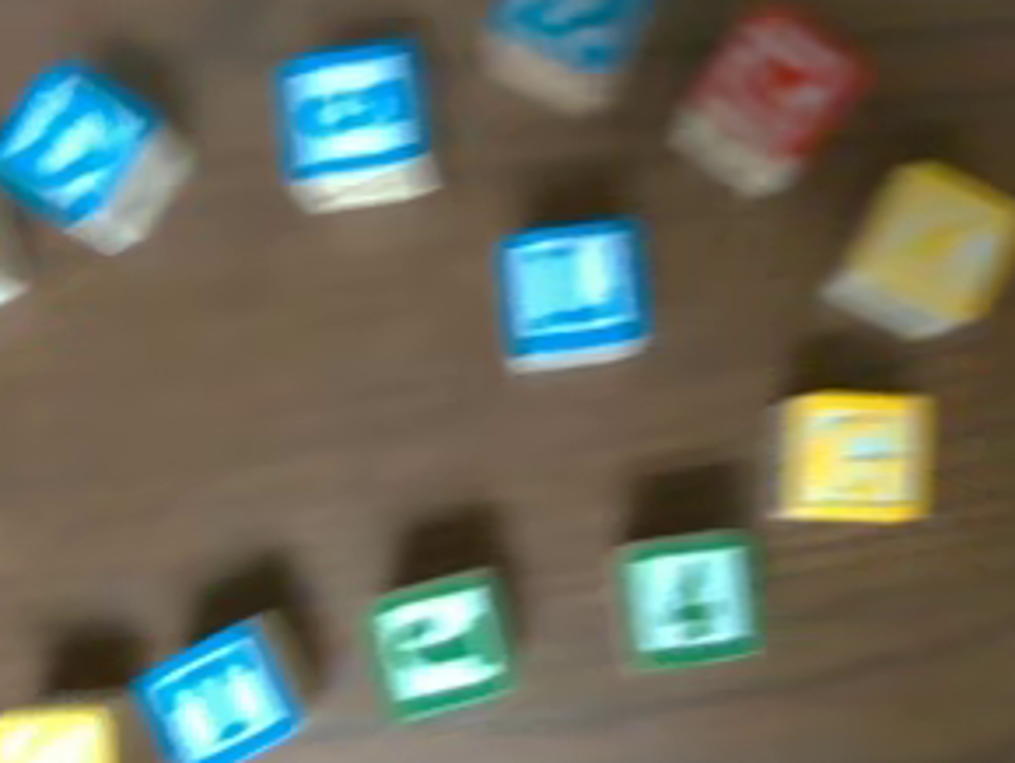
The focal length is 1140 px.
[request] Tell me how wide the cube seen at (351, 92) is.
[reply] Approx. 0.035 metres
